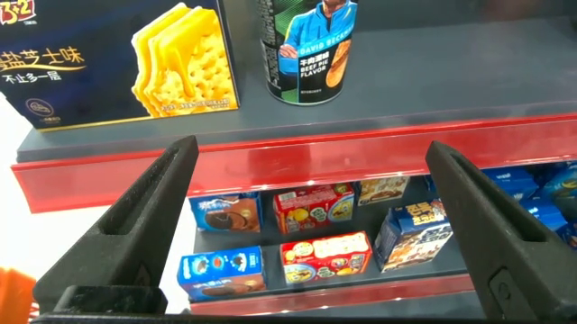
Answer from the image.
Input: What's the depth to pixel (74, 58), in centimetres? Tell me briefly.
Output: Its depth is about 18.9 cm.
Input: i need the depth for pixel (213, 66)
I need it in centimetres. Tell me briefly.
Output: Close to 20.6 cm.
Input: how far away is pixel (363, 152) from the camera in this shot
I need it in centimetres. Tell me briefly.
Output: Roughly 22.6 cm from the viewpoint.
Input: Report the depth value at pixel (309, 306). I need it in centimetres. Tell me briefly.
Output: Depth: 52.7 cm.
Input: Check if pixel (523, 278) is closer to camera than pixel (461, 179). (yes/no)
Output: yes
Input: Depth estimate for pixel (214, 287), please. I need it in centimetres. Tell me briefly.
Output: 46.6 cm, roughly.
Input: How far is pixel (74, 58) located from pixel (461, 179), in centimetres? Tell me briefly.
Output: That's roughly 22.9 cm.
